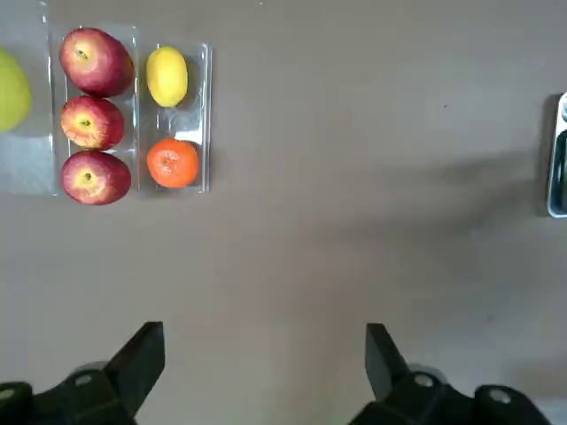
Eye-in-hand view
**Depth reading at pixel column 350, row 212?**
23.7 inches

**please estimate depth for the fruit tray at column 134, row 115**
20.9 inches

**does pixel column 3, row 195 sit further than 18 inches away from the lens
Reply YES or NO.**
YES

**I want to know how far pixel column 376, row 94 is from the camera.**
22.3 inches

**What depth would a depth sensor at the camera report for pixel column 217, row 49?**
21.6 inches

